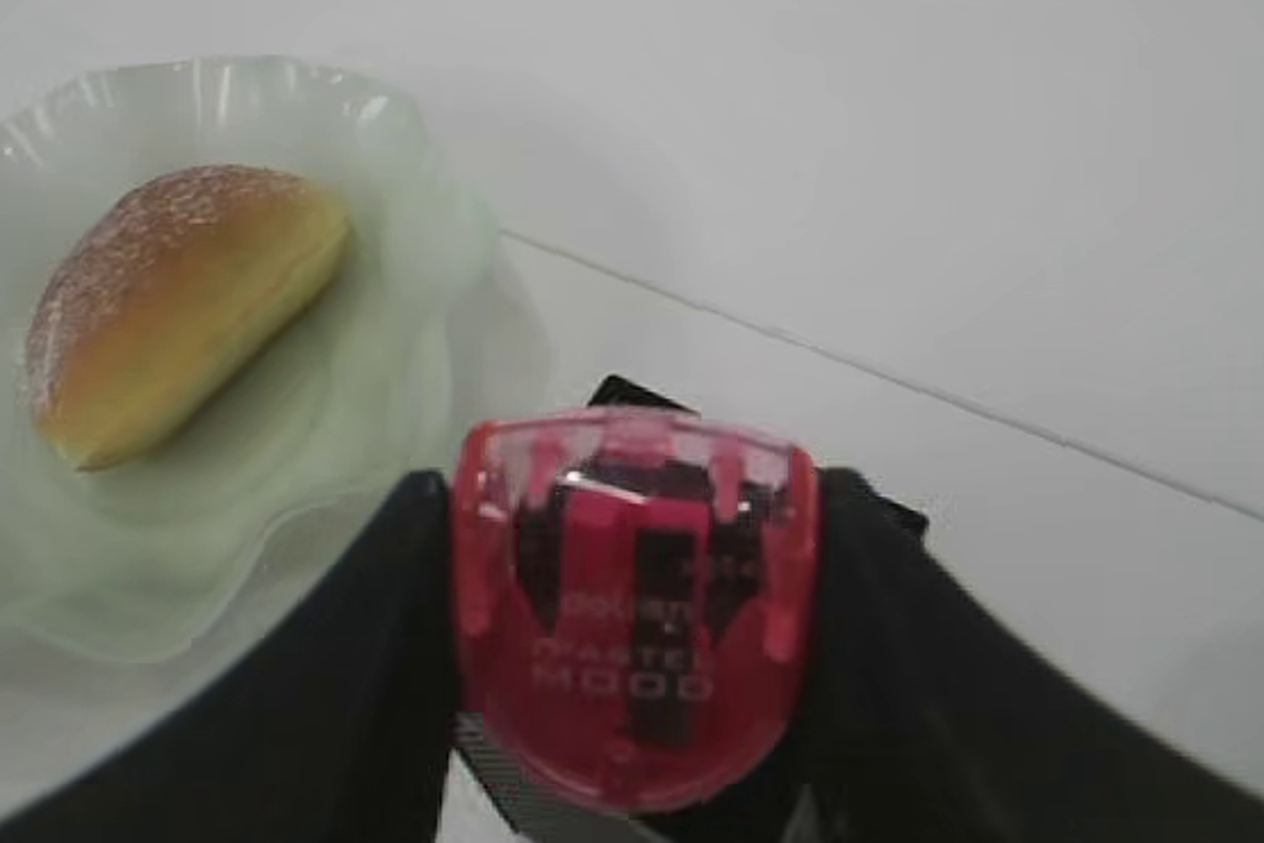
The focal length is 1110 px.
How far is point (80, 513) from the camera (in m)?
0.351
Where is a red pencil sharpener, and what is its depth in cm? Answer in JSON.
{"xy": [634, 602], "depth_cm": 10.7}
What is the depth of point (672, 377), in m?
0.366
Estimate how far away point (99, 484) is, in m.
0.356
